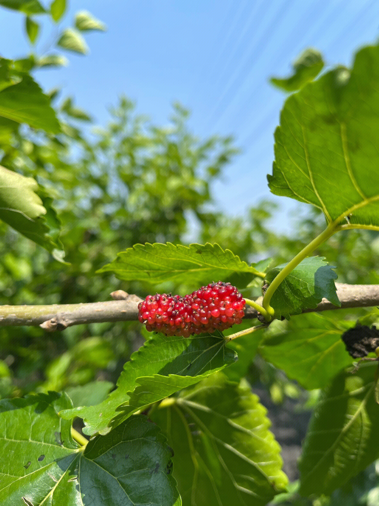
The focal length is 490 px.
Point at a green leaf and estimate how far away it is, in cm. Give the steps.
Position in the image: (153, 364)
Endpoints: (64, 417), (223, 337)
Size in pixels = sqrt((223 - 64)**2 + (417 - 337)**2) = 178 px
Physical size ~ 4.4 cm
Depth = focal length * physical size / size in pixels = 490 * 4.4 / 178 = 12.1 cm
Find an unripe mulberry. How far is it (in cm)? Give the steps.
Position in the image: (193, 311)
Endpoints: (138, 318), (244, 304)
Size in pixels = sqrt((244 - 138)**2 + (318 - 304)**2) = 107 px
Physical size ~ 2.6 cm
Depth = focal length * physical size / size in pixels = 490 * 2.6 / 107 = 11.9 cm
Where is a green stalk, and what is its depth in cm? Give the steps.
Position in the image: (293, 264)
Endpoints: (260, 311), (336, 220)
Size in pixels = sqrt((336 - 260)**2 + (311 - 220)**2) = 119 px
Physical size ~ 2.8 cm
Depth = focal length * physical size / size in pixels = 490 * 2.8 / 119 = 11.5 cm
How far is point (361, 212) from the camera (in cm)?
10.8
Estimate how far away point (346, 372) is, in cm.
16.0
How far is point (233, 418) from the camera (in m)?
0.155
